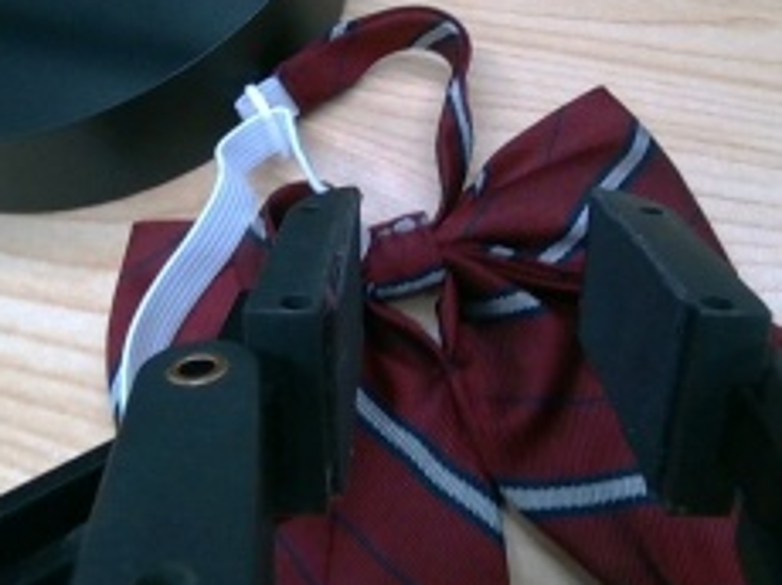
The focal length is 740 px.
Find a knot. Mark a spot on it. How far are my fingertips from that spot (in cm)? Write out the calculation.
Where the fingertips would meet: pixel (472, 267), depth ≈ 11.2 cm
Knot: pixel (402, 260), depth ≈ 15.1 cm
Ahead = object depth - fingertip depth = 15.1 - 11.2 = 3.9 cm
Right of the fingertips ≈ -1.1 cm
Down from the fingertips ≈ 0.1 cm
Total distance = sqrt(ahead^2 + right^2 + down^2) = sqrt(3.9^2 + (-1.1)^2 + 0.1^2) = 4.1 cm
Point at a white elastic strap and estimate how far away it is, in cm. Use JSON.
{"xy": [263, 141], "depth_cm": 17.1}
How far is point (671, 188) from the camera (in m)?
0.16
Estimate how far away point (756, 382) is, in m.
0.07
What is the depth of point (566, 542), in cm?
12.9
